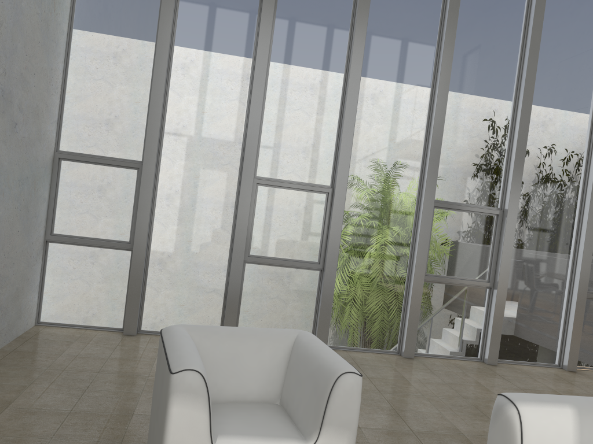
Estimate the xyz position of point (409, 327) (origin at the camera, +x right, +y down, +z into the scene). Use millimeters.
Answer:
(1142, 1066, 5180)

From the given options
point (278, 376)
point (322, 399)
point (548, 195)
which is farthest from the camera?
point (548, 195)

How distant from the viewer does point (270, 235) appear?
5.05m

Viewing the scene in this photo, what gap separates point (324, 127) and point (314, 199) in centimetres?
72

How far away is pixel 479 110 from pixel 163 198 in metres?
3.32

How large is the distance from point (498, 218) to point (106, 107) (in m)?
4.06

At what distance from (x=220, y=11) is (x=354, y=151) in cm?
186

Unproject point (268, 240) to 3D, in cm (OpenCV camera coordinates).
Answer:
(-28, 18, 505)

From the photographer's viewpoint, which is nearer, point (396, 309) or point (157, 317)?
point (157, 317)

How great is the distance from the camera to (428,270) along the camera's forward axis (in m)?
5.30

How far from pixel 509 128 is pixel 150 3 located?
3784 millimetres

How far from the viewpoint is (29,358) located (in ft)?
12.6

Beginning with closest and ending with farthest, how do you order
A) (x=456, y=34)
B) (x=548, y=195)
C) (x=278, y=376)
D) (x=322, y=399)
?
1. (x=322, y=399)
2. (x=278, y=376)
3. (x=456, y=34)
4. (x=548, y=195)

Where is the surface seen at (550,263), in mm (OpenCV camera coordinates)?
(2720, 450, 5500)

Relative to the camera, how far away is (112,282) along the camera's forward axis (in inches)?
191

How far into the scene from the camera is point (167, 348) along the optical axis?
223cm

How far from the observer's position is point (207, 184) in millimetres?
4939

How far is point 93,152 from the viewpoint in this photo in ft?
15.7

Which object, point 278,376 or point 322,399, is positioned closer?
point 322,399

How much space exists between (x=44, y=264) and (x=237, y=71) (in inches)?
101

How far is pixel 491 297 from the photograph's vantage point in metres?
5.38

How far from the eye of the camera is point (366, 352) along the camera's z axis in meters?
5.19
